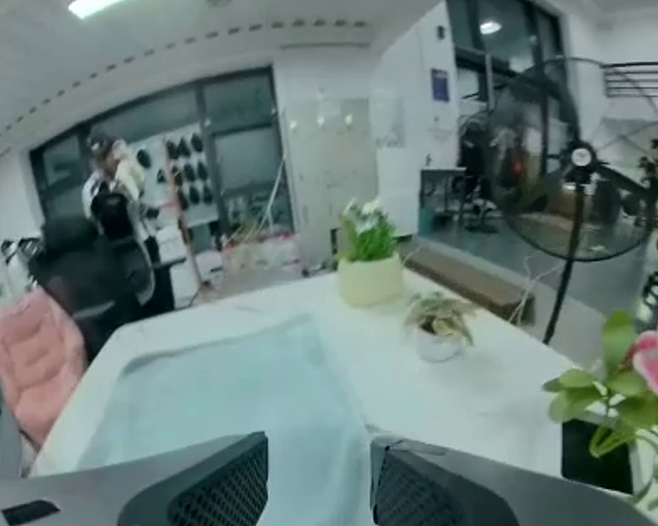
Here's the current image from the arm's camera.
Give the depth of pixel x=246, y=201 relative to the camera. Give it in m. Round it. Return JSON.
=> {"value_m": 3.2}
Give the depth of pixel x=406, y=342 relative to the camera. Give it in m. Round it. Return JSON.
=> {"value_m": 0.3}
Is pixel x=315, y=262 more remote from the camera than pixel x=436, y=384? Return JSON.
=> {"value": true}
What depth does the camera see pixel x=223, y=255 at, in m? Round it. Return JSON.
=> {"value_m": 2.8}
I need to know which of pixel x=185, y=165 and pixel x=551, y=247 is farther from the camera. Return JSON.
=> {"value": "pixel x=185, y=165"}
